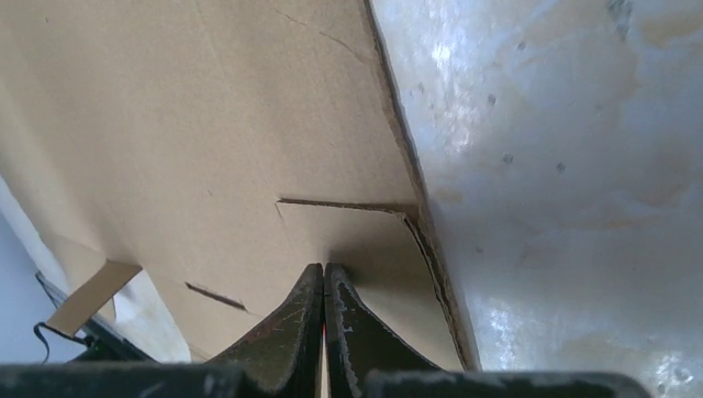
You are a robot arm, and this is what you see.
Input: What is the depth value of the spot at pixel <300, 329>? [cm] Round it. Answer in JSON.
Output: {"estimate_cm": 9}
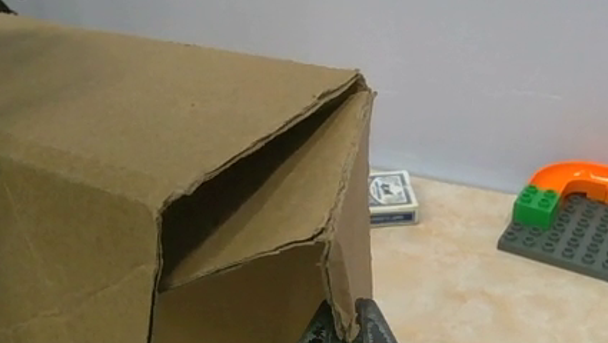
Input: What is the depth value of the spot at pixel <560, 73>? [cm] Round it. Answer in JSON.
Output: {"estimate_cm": 54}
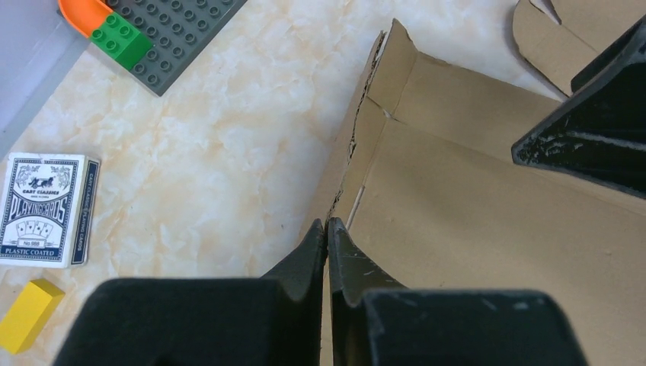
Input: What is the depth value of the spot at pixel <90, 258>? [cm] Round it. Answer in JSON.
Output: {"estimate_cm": 27}
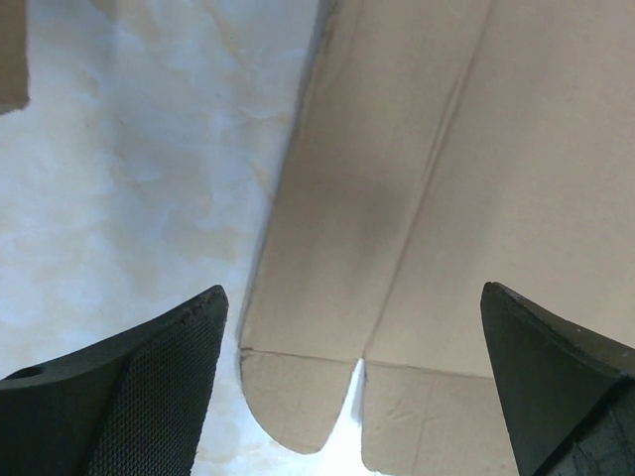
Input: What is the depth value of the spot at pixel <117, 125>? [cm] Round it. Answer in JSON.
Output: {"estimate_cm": 16}
